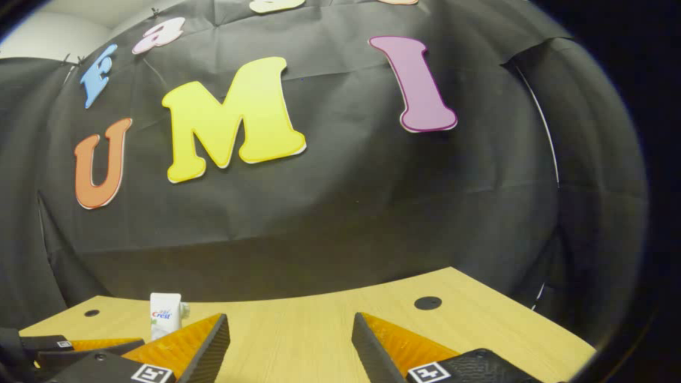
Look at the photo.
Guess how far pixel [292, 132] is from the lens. About 513 millimetres.
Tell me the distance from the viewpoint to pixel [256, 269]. About 477 millimetres.
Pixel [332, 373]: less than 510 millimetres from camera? Yes.
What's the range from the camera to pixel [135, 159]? About 482 millimetres.
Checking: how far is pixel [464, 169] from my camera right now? About 502 millimetres.
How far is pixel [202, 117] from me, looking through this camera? About 510 millimetres.
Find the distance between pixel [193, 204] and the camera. About 479 millimetres.
